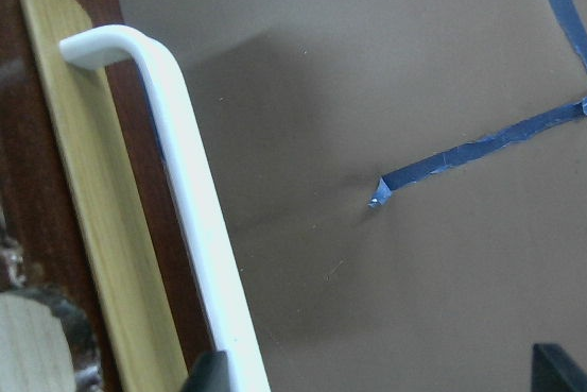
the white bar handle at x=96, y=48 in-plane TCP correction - Left by 3.4 in, up by 3.9 in.
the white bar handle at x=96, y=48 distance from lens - 5.7 in.
